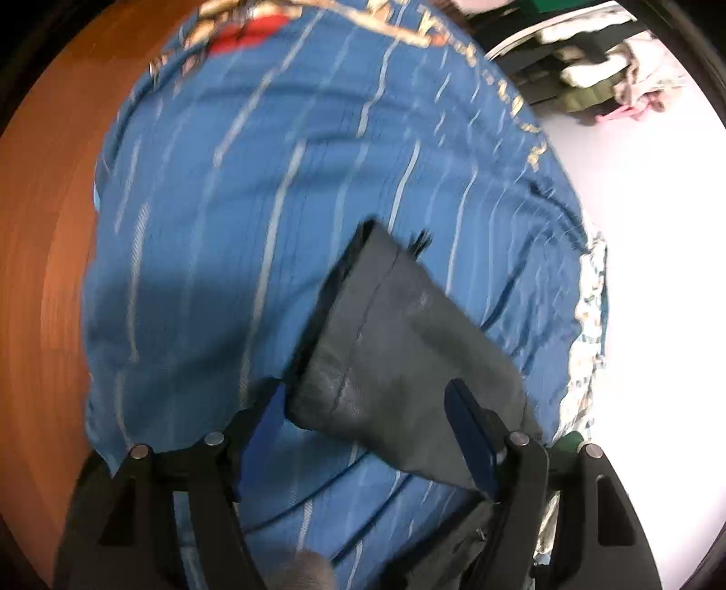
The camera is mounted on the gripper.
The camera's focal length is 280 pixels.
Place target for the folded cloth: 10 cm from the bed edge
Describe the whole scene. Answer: A folded dark grey cloth lies on a blue bedspread with pale stripes, with black gripper fingers reaching in from the bottom of the view. Reddish-brown flooring shows on the left and a white wall on the right. Some light and pink fabrics are piled up near the top right.
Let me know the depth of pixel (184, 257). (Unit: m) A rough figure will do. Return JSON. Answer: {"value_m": 0.10}
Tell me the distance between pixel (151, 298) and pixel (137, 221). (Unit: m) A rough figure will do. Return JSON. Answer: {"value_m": 0.03}
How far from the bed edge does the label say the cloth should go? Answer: 10 cm
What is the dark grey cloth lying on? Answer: A blue striped bedspread
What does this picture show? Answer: It shows a black gripper close to a folded dark grey cloth on a blue striped bed cover.
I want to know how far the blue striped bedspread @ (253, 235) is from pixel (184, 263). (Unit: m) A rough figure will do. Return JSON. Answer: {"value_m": 0.03}
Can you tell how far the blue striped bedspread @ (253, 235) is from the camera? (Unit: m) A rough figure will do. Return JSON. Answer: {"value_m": 0.11}
